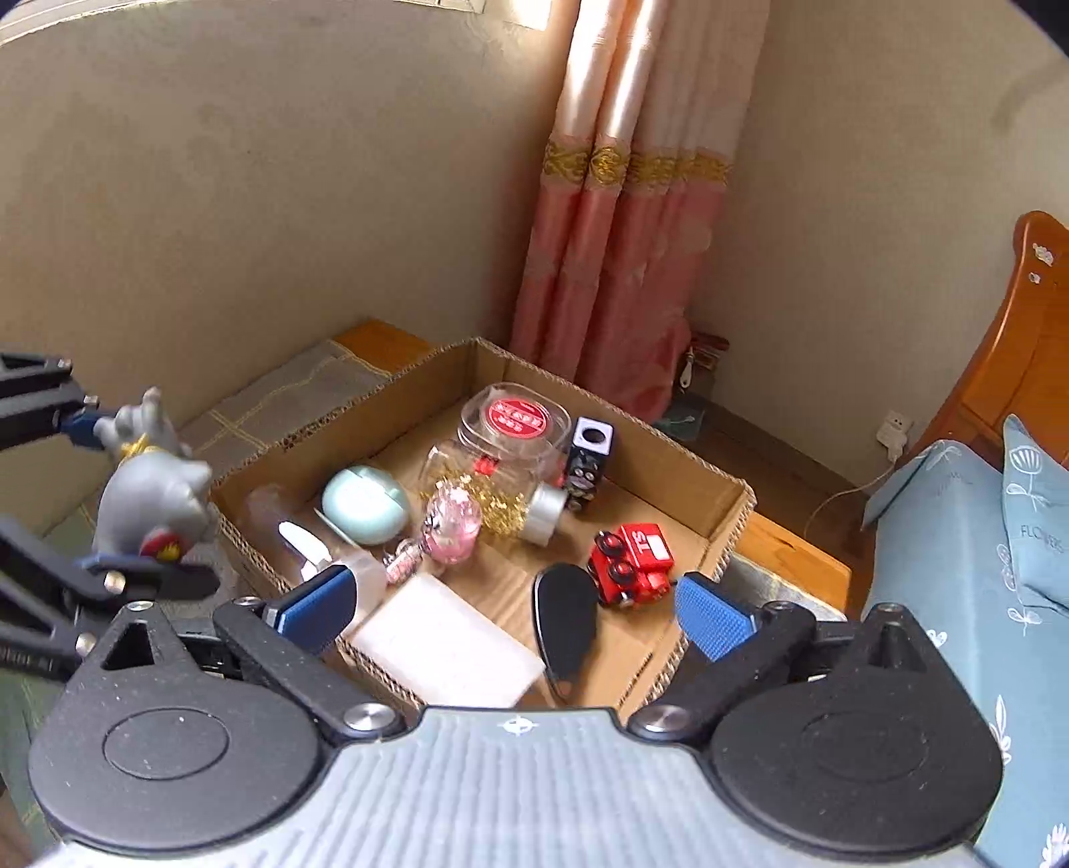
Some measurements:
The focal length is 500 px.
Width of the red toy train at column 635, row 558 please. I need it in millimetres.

54 millimetres

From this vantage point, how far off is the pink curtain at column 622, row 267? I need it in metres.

0.697 metres

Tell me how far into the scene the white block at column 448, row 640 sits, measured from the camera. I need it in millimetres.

234 millimetres

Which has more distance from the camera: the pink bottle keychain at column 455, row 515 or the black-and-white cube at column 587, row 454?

The black-and-white cube

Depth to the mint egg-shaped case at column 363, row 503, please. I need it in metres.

0.300 metres

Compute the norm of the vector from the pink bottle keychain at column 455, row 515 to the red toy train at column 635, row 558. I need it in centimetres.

11.5 centimetres

